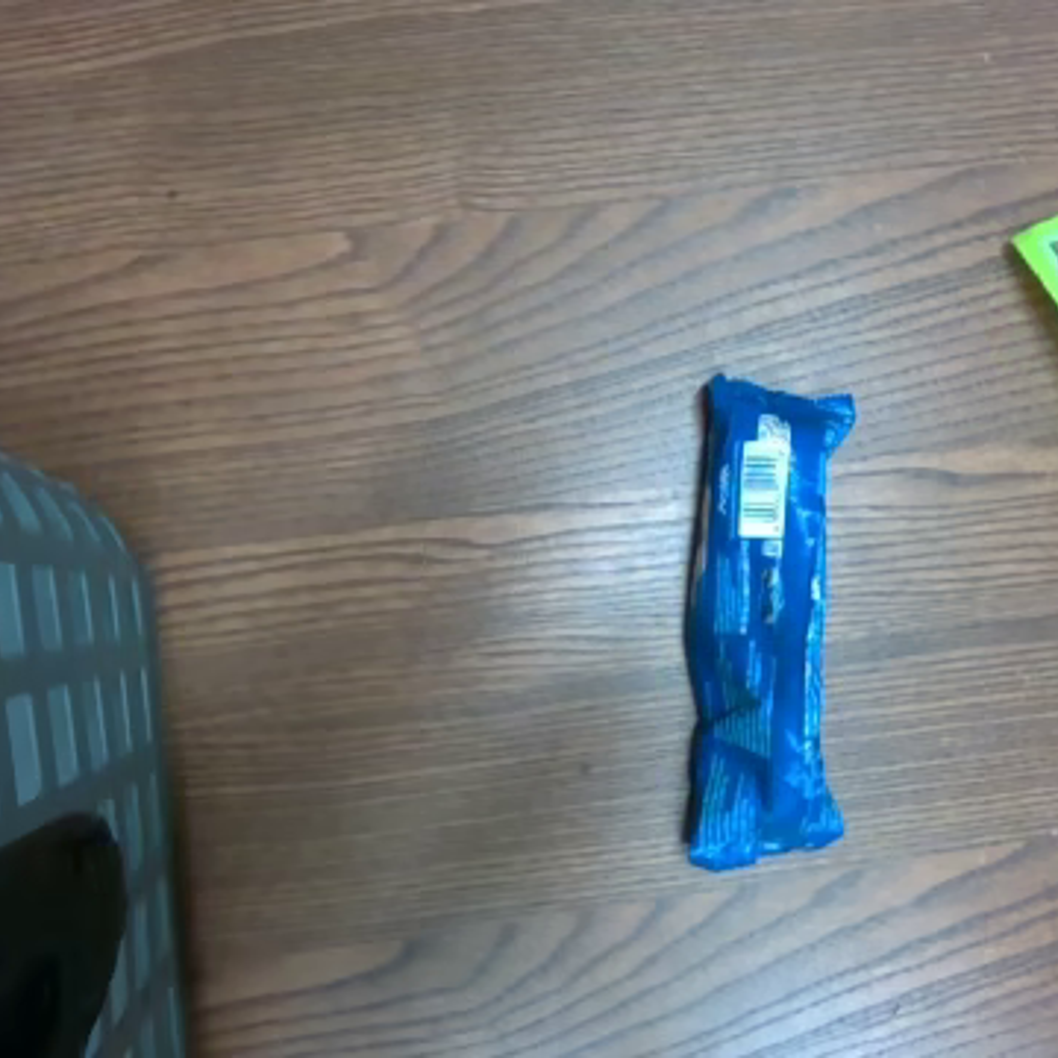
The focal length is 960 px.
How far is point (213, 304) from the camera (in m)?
0.388
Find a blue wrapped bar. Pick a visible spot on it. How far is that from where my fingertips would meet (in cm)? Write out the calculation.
Where the fingertips would meet: pixel (604, 870), depth ≈ 9.5 cm
Blue wrapped bar: pixel (765, 624), depth ≈ 36.6 cm
Ahead = object depth − fingertip depth = 36.6 − 9.5 = 27.1 cm
Right of the fingertips ≈ 5.9 cm
Down from the fingertips ≈ 0.2 cm
Total distance = √(ahead² + right² + down²) = √(27.1² + 5.9² + 0.2²) = 27.7 cm
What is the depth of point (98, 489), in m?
0.381
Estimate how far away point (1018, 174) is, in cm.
41.1
